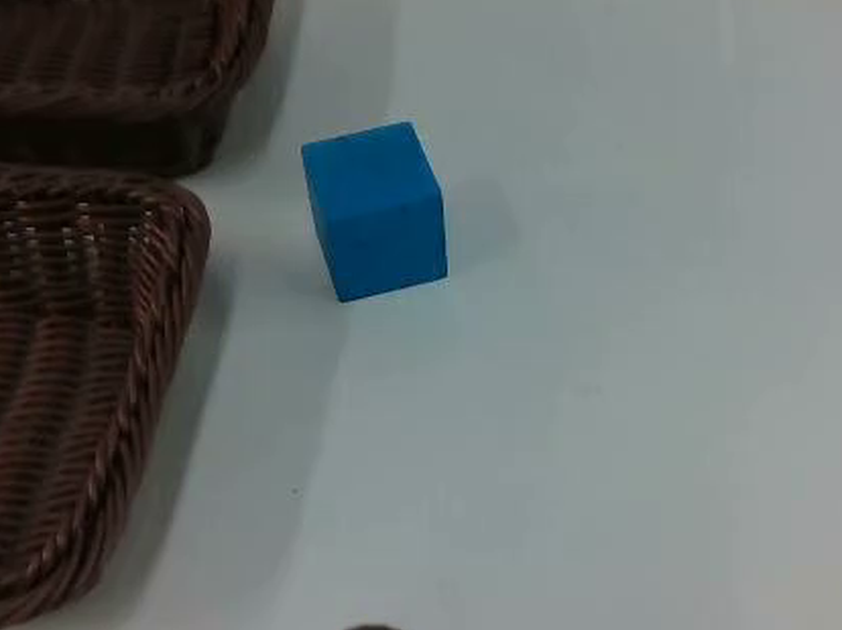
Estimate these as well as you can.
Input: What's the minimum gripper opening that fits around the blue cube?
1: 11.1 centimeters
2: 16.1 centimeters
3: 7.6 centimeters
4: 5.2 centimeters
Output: 4
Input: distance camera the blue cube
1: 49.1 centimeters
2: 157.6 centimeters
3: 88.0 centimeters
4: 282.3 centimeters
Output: 1
